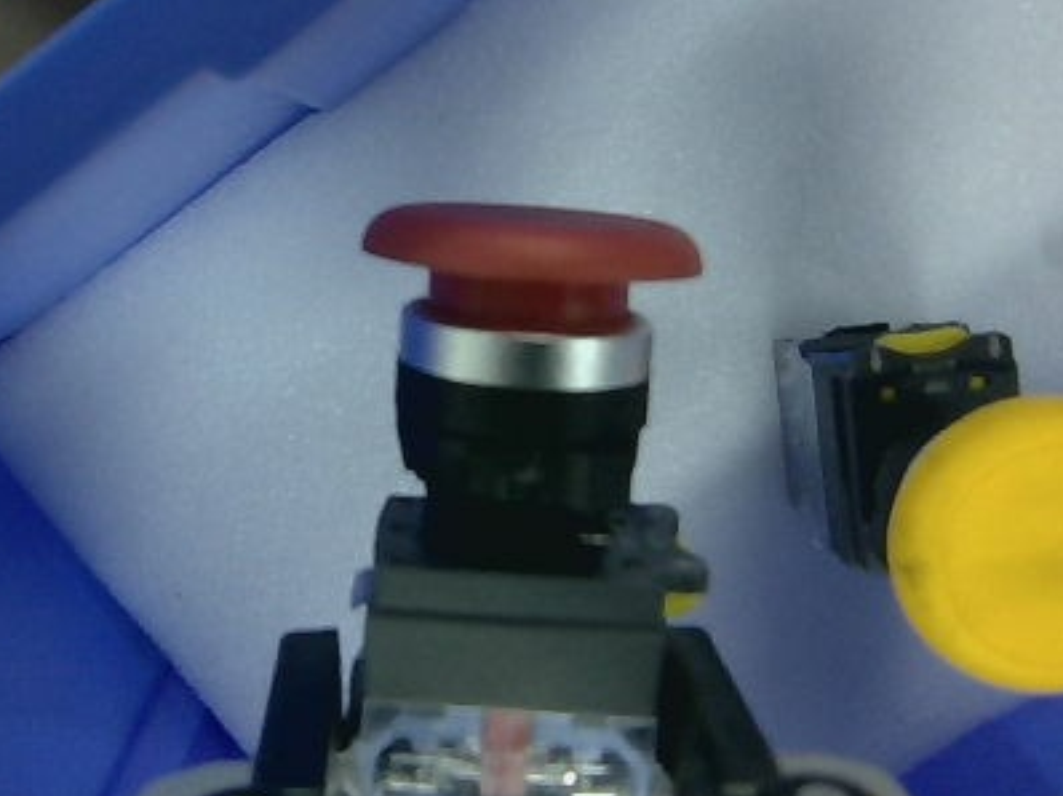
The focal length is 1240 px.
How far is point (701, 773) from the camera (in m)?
0.128
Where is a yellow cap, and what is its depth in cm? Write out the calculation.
Location: (1045, 532)
Edge pixels: (1045, 396), (1045, 690)
Span in the image = 690 − 396 = 294 px
Real span ≈ 4.3 cm
Depth = focal length × real span ÷ span in the image = 1240 × 4.3 ÷ 294 = 18.1 cm
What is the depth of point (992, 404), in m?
0.200
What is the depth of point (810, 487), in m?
0.225
